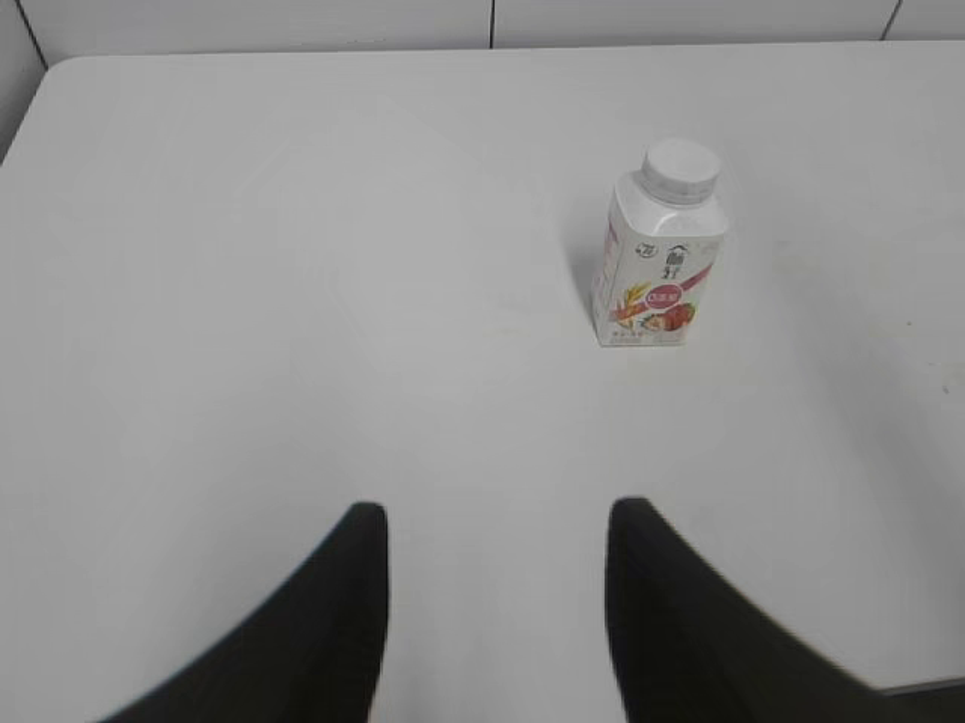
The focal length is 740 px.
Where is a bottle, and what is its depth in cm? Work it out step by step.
Pixel: (662, 271)
Edges: (642, 346), (684, 140)
Span in pixels = √((684 − 642)² + (346 − 140)²) = 210 px
Actual span ≈ 12.6 cm
Depth = focal length × actual span ÷ span in pixels = 740 × 12.6 ÷ 210 = 44.4 cm
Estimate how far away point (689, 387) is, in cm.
44.0
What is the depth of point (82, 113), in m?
0.593
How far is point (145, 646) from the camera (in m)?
0.335
